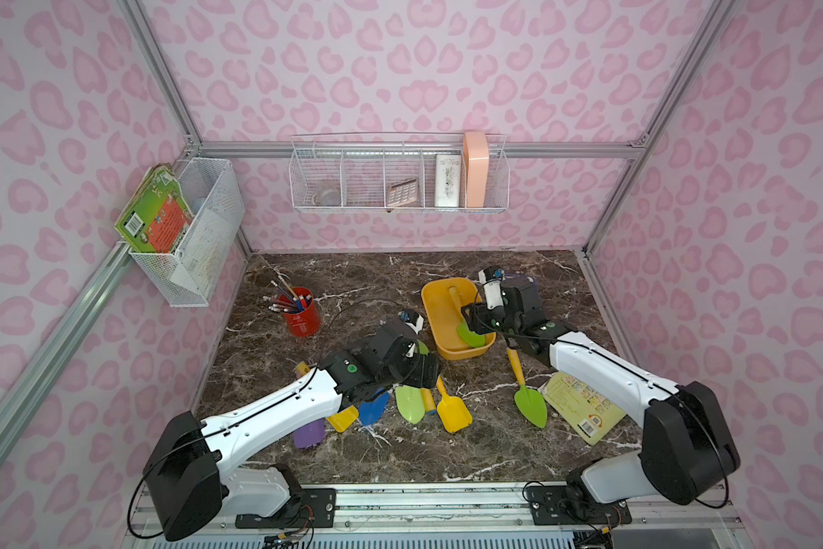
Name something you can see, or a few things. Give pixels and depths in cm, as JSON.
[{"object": "purple plastic shovel", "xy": [314, 432], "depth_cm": 84.6}, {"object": "white box in shelf", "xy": [447, 166], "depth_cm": 93.6}, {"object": "round glass jar", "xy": [327, 197], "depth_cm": 94.4}, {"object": "pink case", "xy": [476, 143], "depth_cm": 83.9}, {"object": "small brown palette", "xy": [403, 192], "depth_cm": 96.1}, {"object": "red pen cup", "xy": [304, 323], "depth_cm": 96.5}]
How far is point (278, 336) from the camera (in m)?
1.028
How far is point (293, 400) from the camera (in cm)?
49.4
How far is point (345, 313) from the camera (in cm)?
107.6
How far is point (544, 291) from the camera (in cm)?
111.8
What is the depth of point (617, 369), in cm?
51.7
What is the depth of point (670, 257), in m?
0.922
